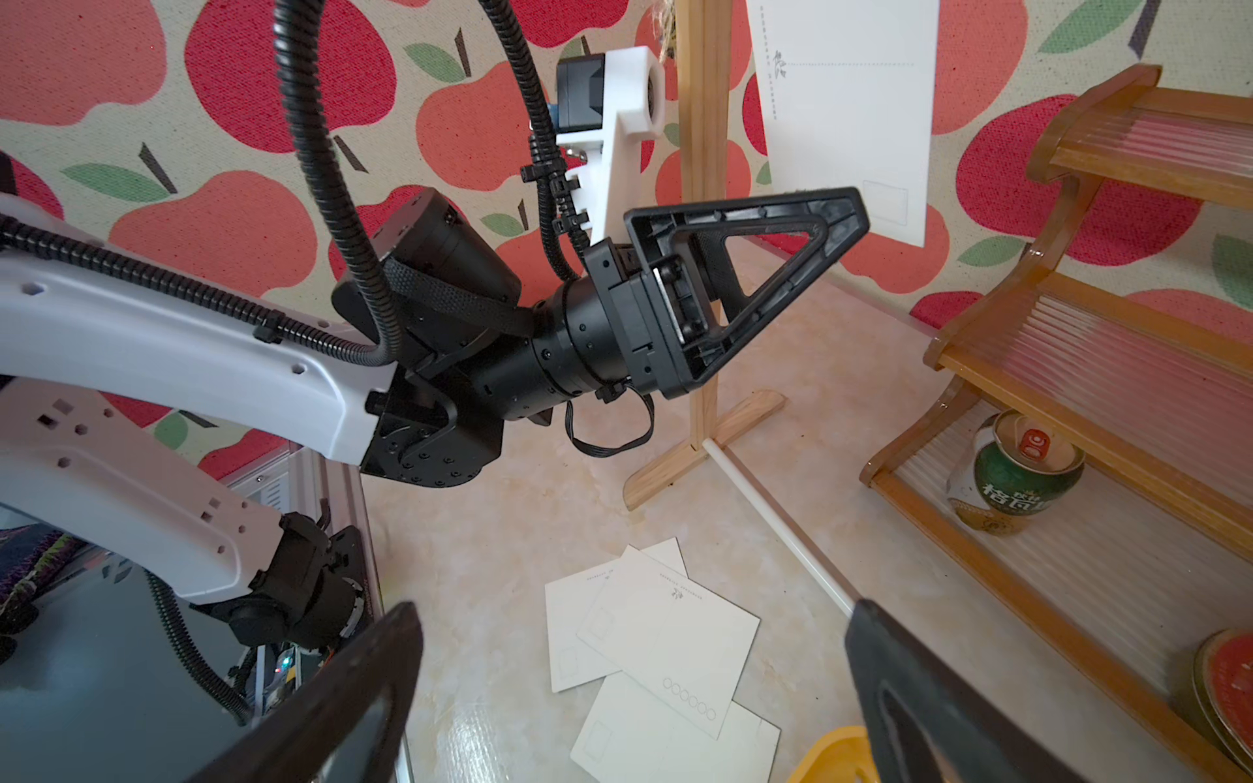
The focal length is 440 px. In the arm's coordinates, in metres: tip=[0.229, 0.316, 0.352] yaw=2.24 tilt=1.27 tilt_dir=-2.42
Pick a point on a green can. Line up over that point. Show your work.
Green can: at (1020, 466)
Going straight down, the gripper lands: below the image
Offset right in the image ≈ 0.252 m
Offset up in the image ≈ 0.158 m
Image right, in the arm's axes = (cos(yaw), sin(yaw)) = (cos(2.24), sin(2.24)) = (-0.620, 0.784)
Image up, in the arm's axes = (-sin(yaw), cos(yaw)) = (-0.784, -0.620)
Move = offset right × image right + offset up × image up = 0.252 × (-0.620, 0.784) + 0.158 × (-0.784, -0.620) = (-0.280, 0.100) m
New position = tip + move = (0.229, 0.316) + (-0.280, 0.100) = (-0.051, 0.416) m
Length of the move = √((-0.280)² + 0.100²) = 0.297 m
Already lined up (within 0.02 m)? 0.297 ≥ 0.02, so no
